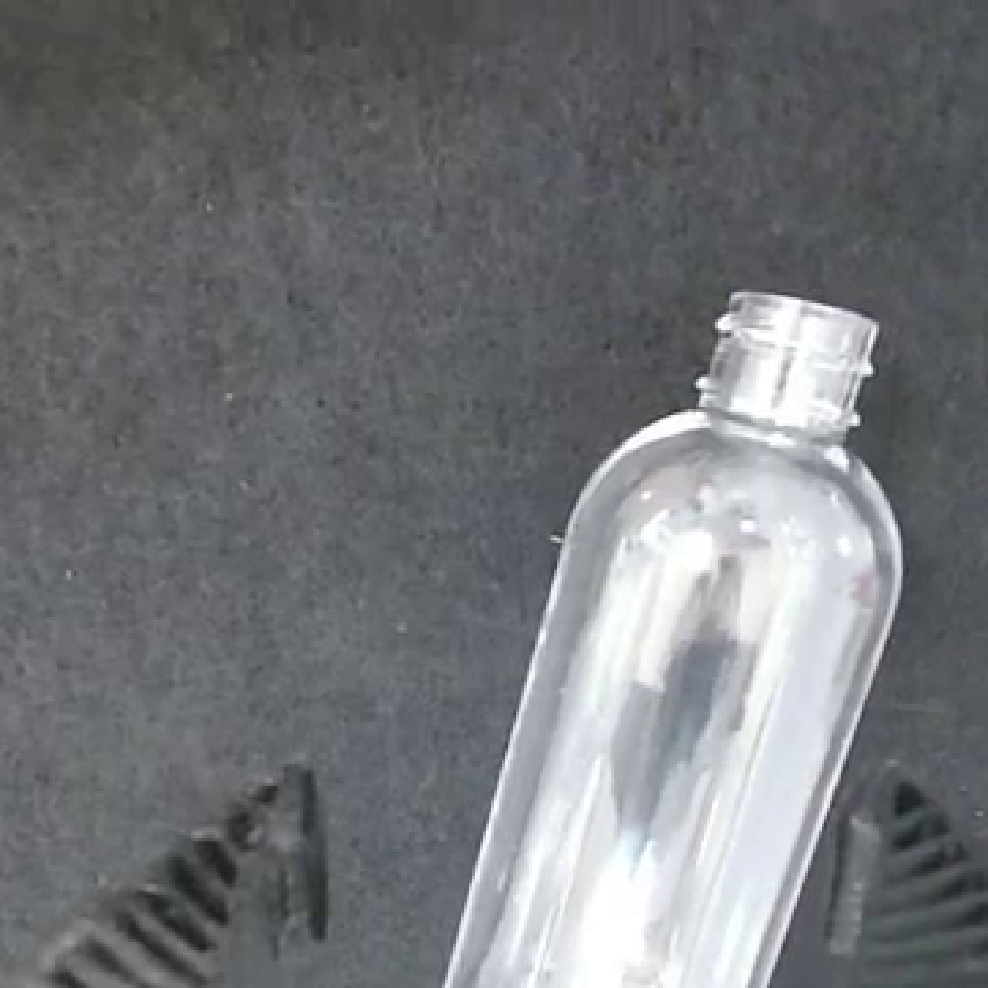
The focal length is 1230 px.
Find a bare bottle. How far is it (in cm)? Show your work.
Position in the image: (686, 741)
Endpoints: (524, 681), (835, 783)
Size in the image = √((835 - 524)² + (783 - 681)²) = 327 px
Physical size ≈ 4.0 cm
Distance = focal length × physical size / size in the image = 1230 × 4.0 / 327 = 15.0 cm
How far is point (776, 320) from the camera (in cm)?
14.5
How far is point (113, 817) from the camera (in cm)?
18.0
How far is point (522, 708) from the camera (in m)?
0.16
